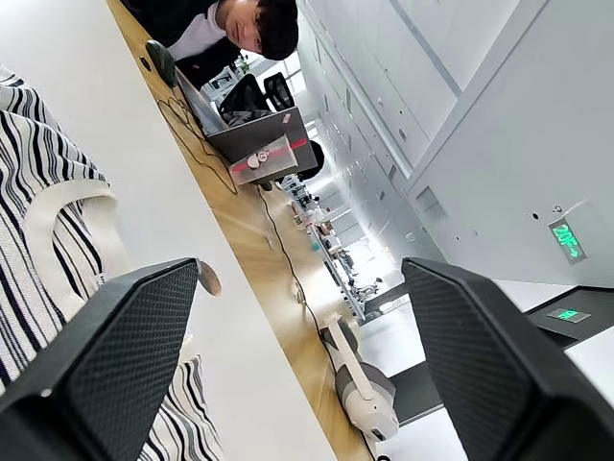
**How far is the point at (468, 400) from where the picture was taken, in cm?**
Close to 6.6 cm.

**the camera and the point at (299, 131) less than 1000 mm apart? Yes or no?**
Yes.

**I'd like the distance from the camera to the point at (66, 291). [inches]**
I'd say 7.1 in.

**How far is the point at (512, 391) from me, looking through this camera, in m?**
The depth is 0.053 m.

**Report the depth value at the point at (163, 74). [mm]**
649 mm or so.

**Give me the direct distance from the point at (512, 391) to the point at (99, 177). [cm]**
Roughly 30.5 cm.

